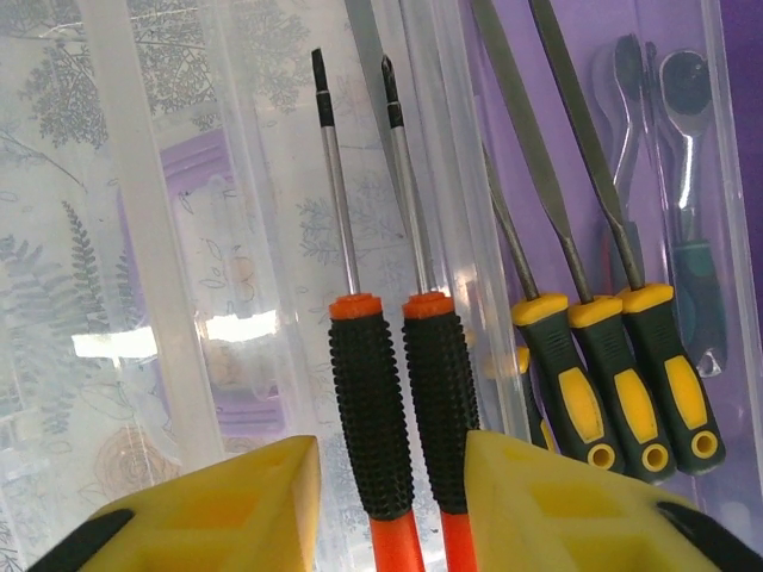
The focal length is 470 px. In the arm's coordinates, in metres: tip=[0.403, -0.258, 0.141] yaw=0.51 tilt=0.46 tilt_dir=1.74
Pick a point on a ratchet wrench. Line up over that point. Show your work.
Ratchet wrench: at (686, 179)
Where the gripper would land: (394, 456)
Gap right in the picture ≈ 0.159 m
Gap up in the picture ≈ 0.079 m
Picture right, in the arm's axes = (cos(yaw), sin(yaw)) = (cos(0.51), sin(0.51)) = (0.873, 0.488)
Picture up, in the arm's axes = (-sin(yaw), cos(yaw)) = (-0.488, 0.873)
Move = gap right * picture right + gap up * picture up = 0.159 * (0.873, 0.488) + 0.079 * (-0.488, 0.873) = (0.100, 0.147) m
Target = tip + move = (0.403, -0.258) + (0.100, 0.147) = (0.503, -0.111) m
Distance to move = sqrt(0.100^2 + 0.147^2) = 0.178 m
Lined up before moving (within 0.02 m)? 0.178 >= 0.02, so no
